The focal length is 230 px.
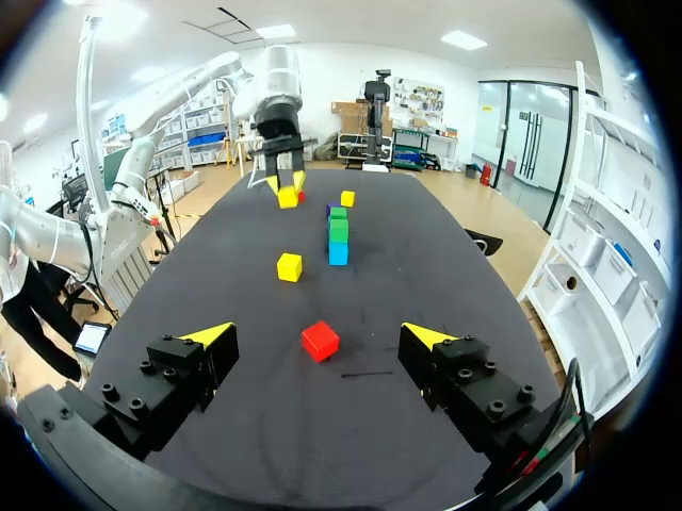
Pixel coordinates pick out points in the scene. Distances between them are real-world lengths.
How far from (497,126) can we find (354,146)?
3157 mm

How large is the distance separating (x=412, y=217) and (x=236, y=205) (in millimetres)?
471

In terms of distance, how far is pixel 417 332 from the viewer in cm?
8.8

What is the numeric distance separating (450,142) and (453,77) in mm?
1578

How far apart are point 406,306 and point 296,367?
17.6cm

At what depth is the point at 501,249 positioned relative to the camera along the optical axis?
5.858 feet

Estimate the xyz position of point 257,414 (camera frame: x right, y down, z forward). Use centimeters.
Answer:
(-7.0, 17.1, 17.5)

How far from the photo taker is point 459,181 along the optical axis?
3.565 meters

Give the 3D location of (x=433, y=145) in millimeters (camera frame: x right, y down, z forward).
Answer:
(2309, -2215, 4112)

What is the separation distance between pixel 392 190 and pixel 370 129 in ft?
7.269

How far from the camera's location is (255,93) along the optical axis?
0.385 metres

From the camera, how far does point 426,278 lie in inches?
13.93

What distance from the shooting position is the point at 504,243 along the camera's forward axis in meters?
1.887

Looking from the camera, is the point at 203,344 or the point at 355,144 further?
the point at 355,144

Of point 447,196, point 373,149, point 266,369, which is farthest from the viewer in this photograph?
point 447,196

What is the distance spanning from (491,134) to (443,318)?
516.9 cm

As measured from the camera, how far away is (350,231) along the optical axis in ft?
1.550

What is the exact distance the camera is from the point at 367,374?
8.71 inches

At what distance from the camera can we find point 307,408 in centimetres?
18.6

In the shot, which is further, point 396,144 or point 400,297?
point 396,144

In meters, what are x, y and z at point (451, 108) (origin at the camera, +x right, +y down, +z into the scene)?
(2.710, -3.033, 3.626)

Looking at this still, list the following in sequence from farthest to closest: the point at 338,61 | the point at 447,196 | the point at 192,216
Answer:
the point at 338,61 → the point at 447,196 → the point at 192,216

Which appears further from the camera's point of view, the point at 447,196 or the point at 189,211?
the point at 447,196
